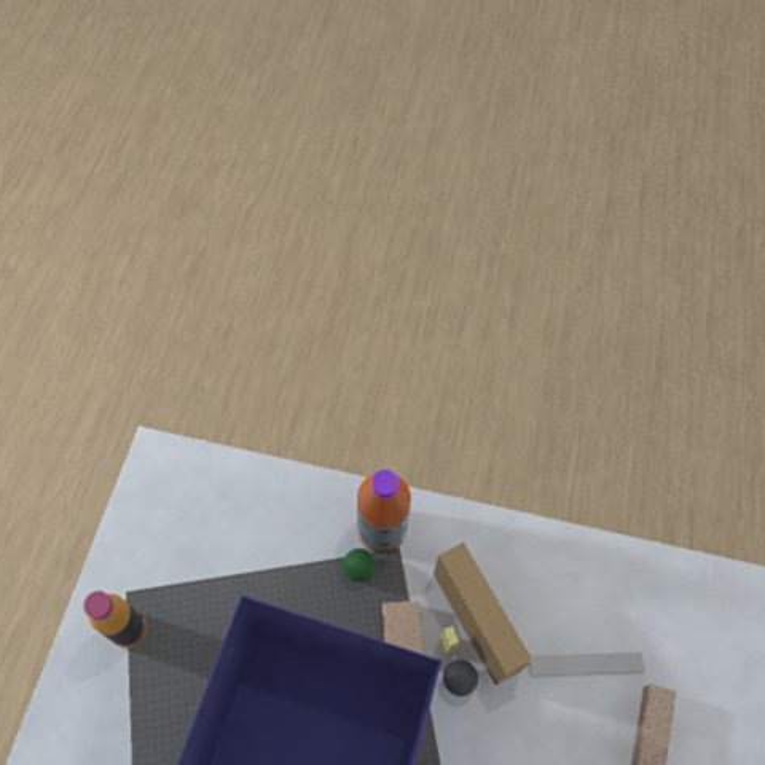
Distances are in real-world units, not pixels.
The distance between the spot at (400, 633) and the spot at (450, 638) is 6.8 centimetres.
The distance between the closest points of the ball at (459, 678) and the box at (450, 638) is 1.2 centimetres.
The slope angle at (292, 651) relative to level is 1°.
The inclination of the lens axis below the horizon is 63°.
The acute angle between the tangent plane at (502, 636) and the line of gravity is 90°.
